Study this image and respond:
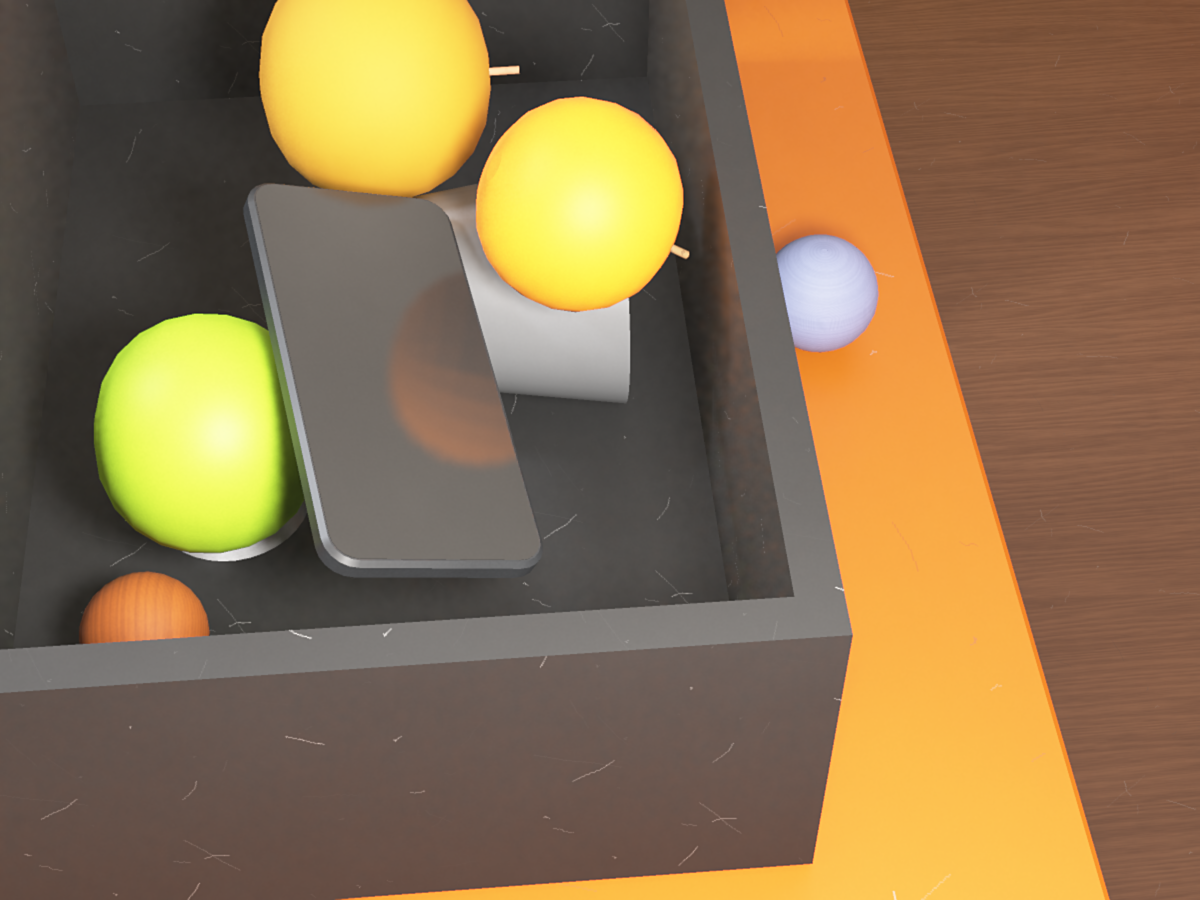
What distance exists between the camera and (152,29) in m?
0.800

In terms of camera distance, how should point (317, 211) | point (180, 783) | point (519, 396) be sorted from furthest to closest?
point (519, 396)
point (317, 211)
point (180, 783)

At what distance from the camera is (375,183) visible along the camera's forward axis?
2.199ft

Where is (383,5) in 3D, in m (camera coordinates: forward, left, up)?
(0.650, 0.070, 0.143)

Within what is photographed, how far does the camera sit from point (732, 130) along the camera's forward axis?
2.103ft

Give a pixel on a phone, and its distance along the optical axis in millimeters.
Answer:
(388, 387), 607 millimeters

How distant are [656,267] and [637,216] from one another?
2.4cm

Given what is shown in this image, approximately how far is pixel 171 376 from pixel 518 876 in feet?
0.596

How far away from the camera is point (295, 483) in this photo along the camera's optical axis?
0.621 metres

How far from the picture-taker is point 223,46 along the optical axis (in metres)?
0.809

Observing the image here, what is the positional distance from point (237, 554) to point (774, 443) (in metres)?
0.209

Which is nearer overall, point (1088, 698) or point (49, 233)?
point (49, 233)

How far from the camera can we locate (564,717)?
533 mm

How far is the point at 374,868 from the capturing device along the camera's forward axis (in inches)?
23.08

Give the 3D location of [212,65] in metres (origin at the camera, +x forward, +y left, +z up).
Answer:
(0.816, 0.157, 0.156)

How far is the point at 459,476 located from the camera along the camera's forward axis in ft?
1.963

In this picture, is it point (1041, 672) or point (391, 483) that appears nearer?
point (391, 483)

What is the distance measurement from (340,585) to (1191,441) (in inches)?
48.40
